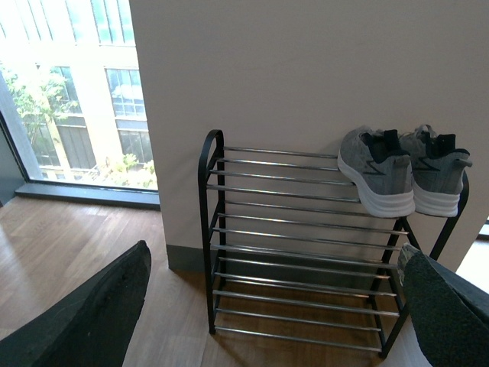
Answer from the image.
What is the distance that the fingertips are from the shoes at (378, 172) in centimetres?
43.9 centimeters
